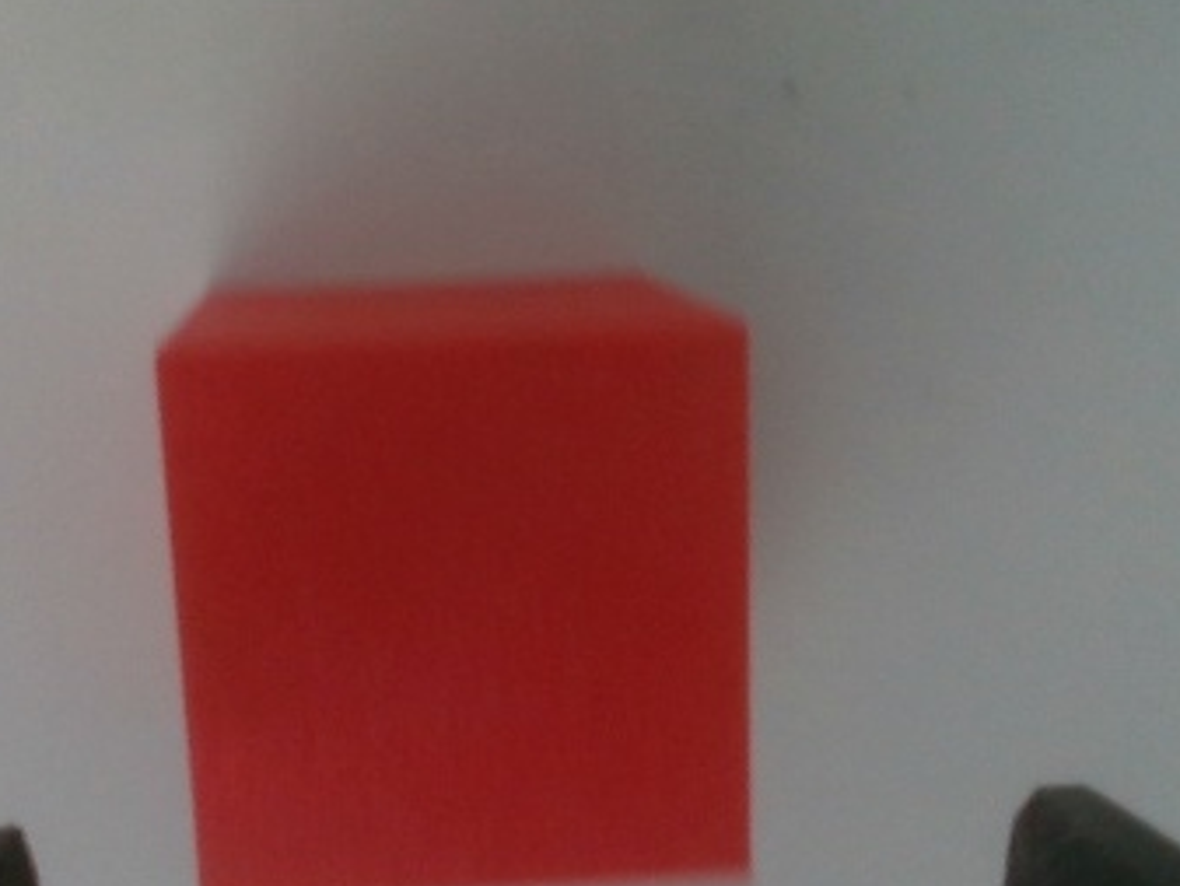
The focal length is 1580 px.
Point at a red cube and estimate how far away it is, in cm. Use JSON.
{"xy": [456, 593], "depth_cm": 13.4}
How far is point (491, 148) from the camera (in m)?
0.175
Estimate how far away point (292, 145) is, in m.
0.173
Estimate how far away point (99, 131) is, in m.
0.171
